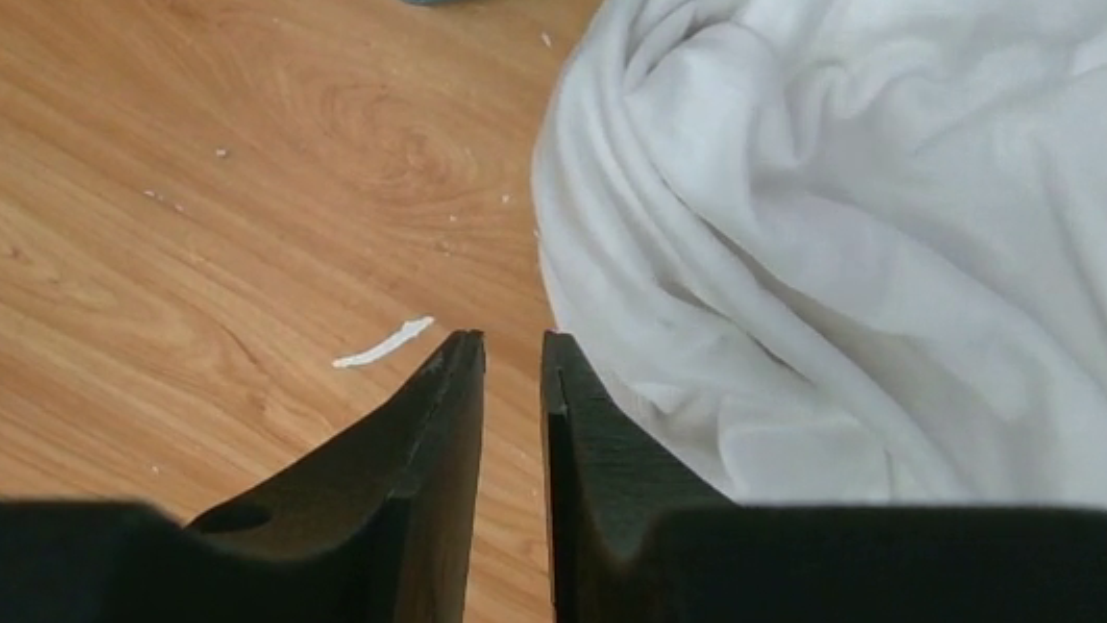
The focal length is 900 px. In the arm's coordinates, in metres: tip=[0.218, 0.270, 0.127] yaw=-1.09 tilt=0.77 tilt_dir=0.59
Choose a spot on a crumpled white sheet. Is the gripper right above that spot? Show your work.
Crumpled white sheet: at (1005, 119)
Going straight down, the gripper lands at: (559, 278)
Error right in the picture ≈ 0.111 m
Error up in the picture ≈ 0.040 m
Picture right, in the arm's axes = (cos(yaw), sin(yaw)) = (cos(-1.09), sin(-1.09)) = (0.462, -0.887)
Picture up, in the arm's axes = (-sin(yaw), cos(yaw)) = (0.887, 0.462)
Move = error right × picture right + error up × picture up = 0.111 × (0.462, -0.887) + 0.040 × (0.887, 0.462) = (0.087, -0.080) m
New position = tip + move = (0.218, 0.270) + (0.087, -0.080) = (0.305, 0.190) m
Length of the move = √(0.087² + (-0.080)²) = 0.118 m
Lined up (within 0.02 m)? 0.118 ≥ 0.02, so no
